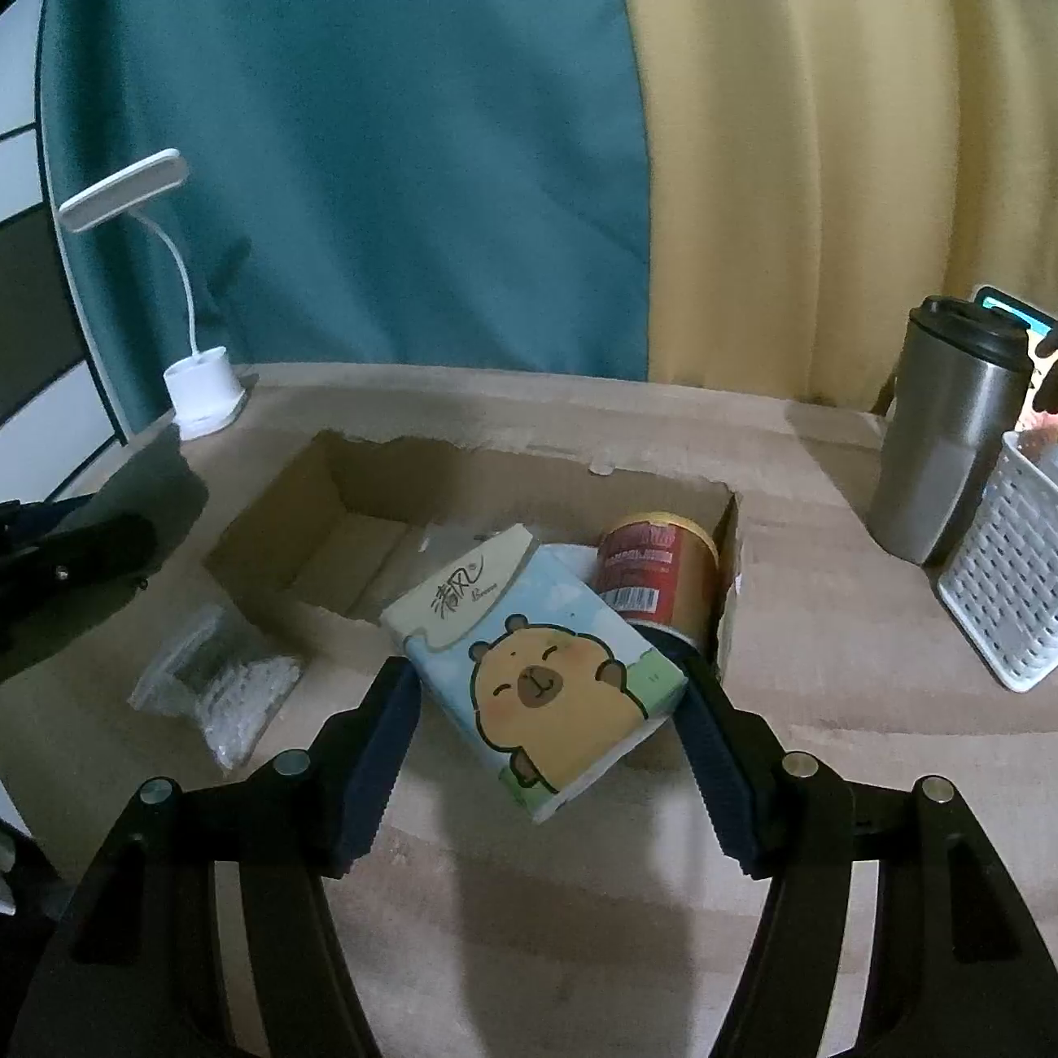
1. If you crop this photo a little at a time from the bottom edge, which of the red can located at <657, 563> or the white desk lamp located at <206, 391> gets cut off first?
the red can
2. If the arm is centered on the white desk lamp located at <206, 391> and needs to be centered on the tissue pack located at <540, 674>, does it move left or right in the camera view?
right
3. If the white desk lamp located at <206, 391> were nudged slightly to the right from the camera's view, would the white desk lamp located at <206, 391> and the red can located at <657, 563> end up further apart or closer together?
closer together
